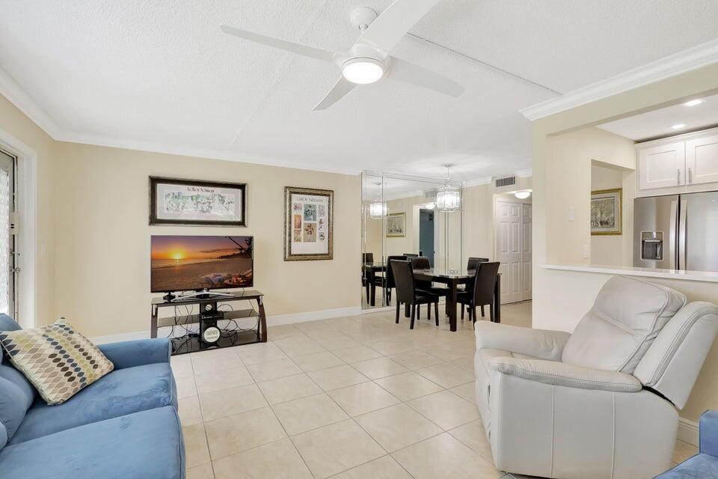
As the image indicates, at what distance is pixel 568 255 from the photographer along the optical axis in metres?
3.09

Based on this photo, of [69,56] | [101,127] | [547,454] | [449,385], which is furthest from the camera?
[101,127]

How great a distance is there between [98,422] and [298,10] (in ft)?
6.89

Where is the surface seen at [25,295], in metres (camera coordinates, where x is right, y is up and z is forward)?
(-3.00, -0.50, 3.05)

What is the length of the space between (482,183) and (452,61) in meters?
4.40

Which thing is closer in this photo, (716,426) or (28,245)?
(716,426)

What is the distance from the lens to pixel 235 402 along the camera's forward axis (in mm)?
2535

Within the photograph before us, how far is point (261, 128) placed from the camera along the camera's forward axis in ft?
11.4

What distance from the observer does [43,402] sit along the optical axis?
5.39 ft

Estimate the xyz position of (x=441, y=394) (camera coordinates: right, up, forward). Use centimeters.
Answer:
(64, -120, 265)

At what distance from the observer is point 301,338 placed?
162 inches

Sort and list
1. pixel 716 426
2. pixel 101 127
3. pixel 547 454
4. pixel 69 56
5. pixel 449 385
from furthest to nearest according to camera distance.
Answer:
pixel 101 127, pixel 449 385, pixel 69 56, pixel 547 454, pixel 716 426

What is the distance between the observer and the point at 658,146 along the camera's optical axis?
11.6 ft

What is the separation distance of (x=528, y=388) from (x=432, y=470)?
678 mm

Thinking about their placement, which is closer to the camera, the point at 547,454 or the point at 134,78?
the point at 547,454

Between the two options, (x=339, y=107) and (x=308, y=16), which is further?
(x=339, y=107)

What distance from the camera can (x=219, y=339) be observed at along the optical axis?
3.99 m

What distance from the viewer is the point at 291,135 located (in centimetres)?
368

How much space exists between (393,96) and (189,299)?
3055mm

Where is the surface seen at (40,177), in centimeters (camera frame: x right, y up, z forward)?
(-299, 58, 319)

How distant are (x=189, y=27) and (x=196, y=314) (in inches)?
134

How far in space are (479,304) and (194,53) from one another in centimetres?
413

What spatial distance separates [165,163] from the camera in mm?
4098
